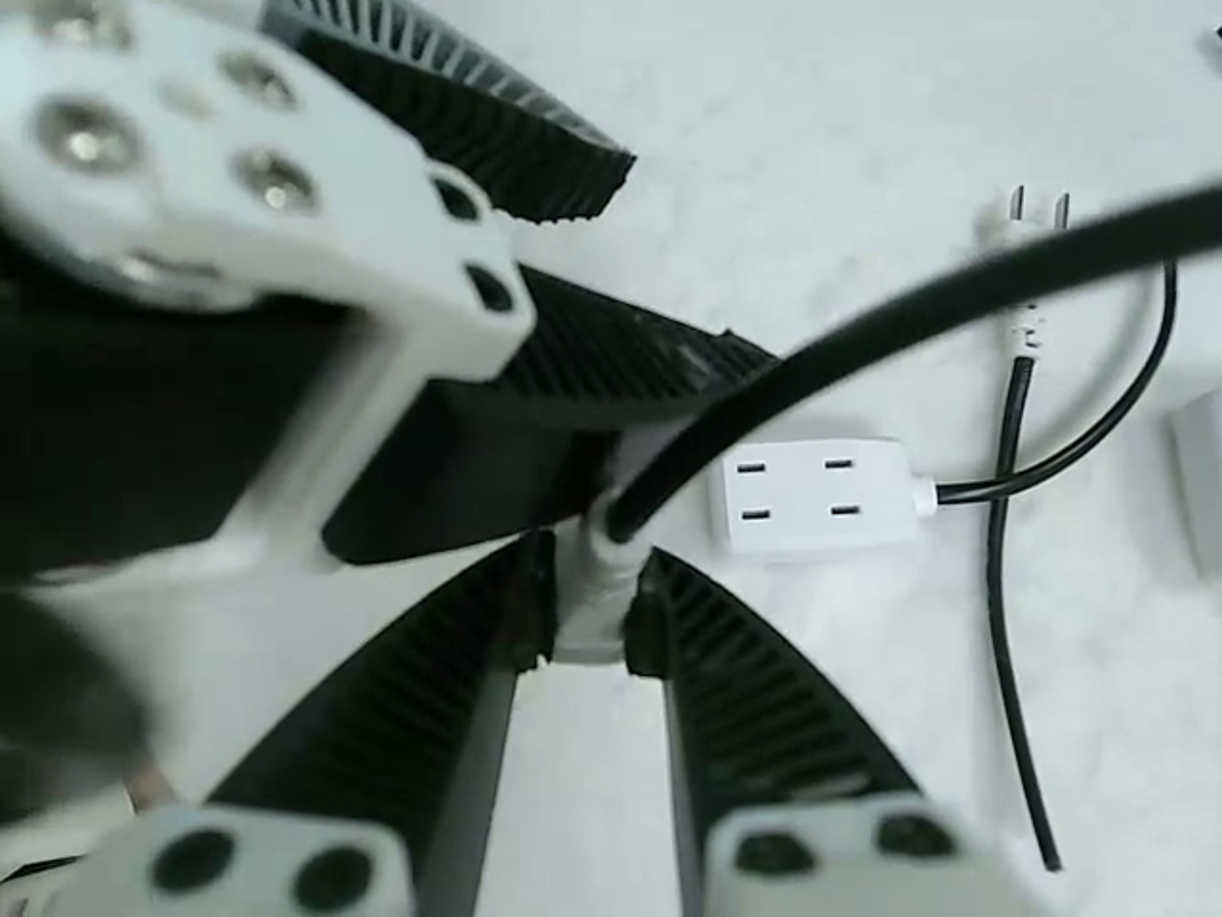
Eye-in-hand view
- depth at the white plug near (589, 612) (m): 0.124
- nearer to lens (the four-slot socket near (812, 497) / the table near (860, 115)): four-slot socket
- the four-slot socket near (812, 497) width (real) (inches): 1.1
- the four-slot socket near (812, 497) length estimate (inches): 2.3
